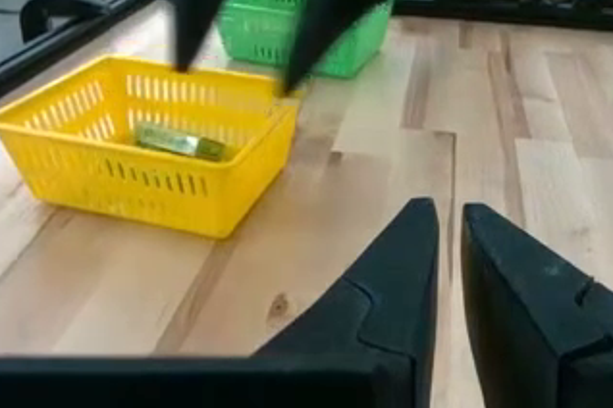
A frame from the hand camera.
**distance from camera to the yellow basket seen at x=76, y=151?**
roughly 345 mm

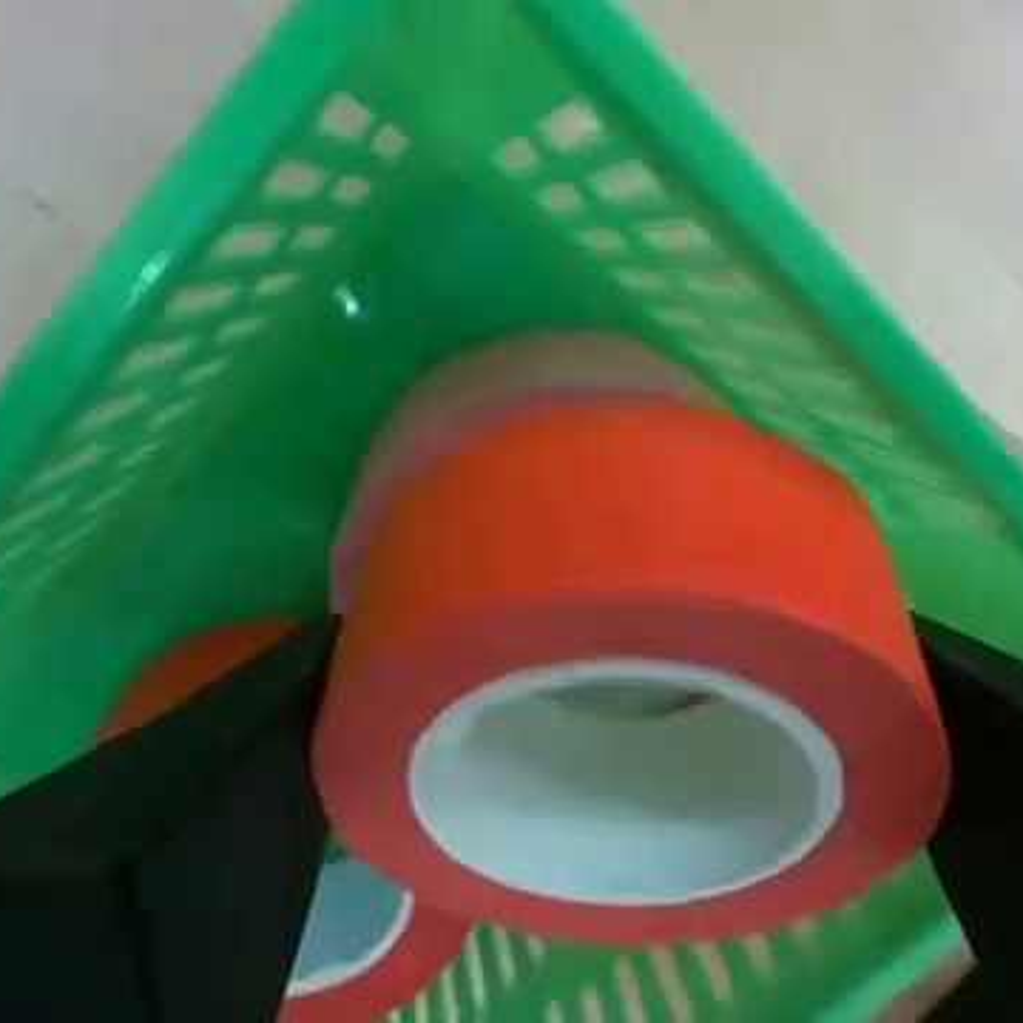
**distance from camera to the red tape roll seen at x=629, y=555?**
roughly 74 mm

